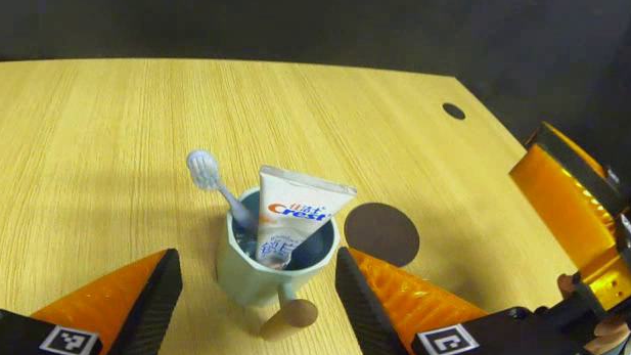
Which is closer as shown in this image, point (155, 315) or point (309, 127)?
point (155, 315)

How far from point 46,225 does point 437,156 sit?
567 mm

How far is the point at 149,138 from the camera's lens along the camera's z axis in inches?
15.02

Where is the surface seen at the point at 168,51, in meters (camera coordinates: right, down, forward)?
(-0.242, -0.235, 0.465)

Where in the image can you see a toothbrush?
[218,183]

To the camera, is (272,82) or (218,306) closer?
(218,306)

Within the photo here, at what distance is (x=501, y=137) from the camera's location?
2.160 feet

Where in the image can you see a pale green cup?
(274, 267)

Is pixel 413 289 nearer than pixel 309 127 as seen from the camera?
Yes

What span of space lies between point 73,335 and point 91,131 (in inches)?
15.08

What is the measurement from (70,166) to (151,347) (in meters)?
0.325

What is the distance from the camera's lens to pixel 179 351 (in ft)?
0.762

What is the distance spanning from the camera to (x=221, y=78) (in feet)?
1.662

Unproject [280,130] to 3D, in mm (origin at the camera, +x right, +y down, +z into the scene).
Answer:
(-49, -76, 463)

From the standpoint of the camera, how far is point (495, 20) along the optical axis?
0.575 meters

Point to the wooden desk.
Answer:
[65,182]

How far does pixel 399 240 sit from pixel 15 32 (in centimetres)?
67.7

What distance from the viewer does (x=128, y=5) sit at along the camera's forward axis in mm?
362

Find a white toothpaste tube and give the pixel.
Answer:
(291, 217)

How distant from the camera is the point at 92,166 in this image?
32.2 centimetres

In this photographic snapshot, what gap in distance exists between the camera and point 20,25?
0.303 meters

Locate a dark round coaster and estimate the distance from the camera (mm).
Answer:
(381, 234), 382 mm
